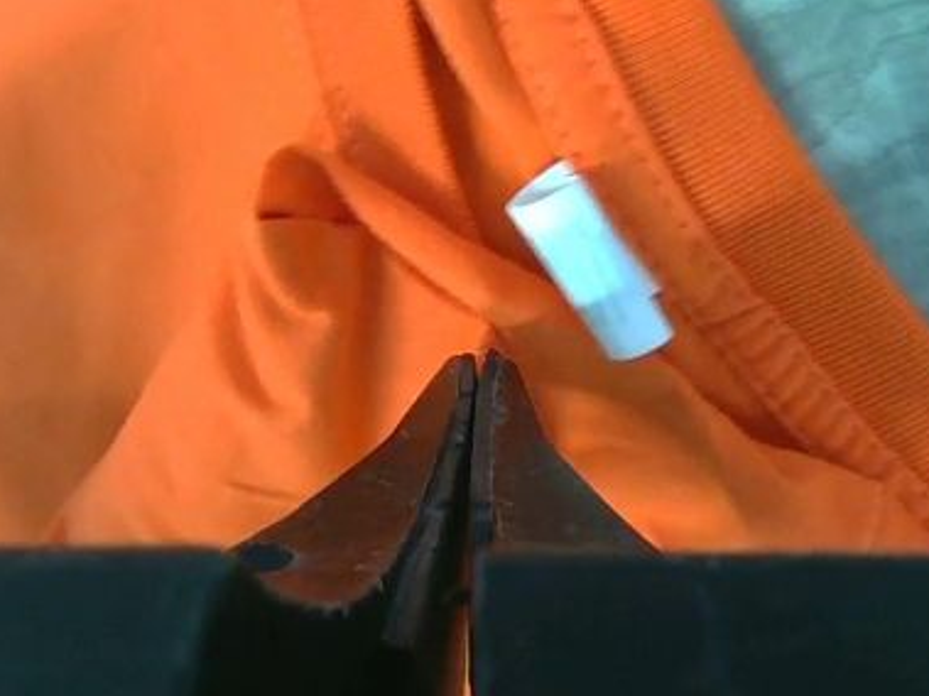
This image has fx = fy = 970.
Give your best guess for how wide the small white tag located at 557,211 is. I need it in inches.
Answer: I'd estimate 0.4in.
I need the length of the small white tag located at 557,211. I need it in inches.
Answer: Roughly 1.1in.
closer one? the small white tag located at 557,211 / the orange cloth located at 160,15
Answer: the small white tag
